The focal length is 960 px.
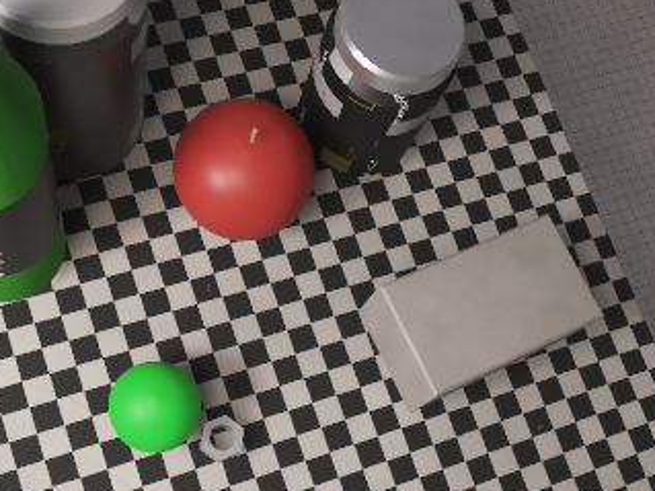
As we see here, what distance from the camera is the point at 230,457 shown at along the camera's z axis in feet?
1.510

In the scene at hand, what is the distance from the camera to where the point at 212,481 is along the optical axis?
45.7 centimetres

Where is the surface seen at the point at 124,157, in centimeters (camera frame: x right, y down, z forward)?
(-10.4, -4.5, 49.5)

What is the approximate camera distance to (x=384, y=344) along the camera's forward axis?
19.00 inches

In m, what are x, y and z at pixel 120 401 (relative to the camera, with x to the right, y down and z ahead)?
(-0.093, 0.070, 0.426)

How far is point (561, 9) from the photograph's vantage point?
1405mm

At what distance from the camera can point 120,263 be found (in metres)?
0.484

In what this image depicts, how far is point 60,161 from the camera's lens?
468 millimetres

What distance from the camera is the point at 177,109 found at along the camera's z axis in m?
0.520

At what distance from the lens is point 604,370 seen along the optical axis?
51.8cm

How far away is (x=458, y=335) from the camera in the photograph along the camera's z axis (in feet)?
1.505

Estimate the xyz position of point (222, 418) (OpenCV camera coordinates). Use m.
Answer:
(-0.051, 0.083, 0.458)
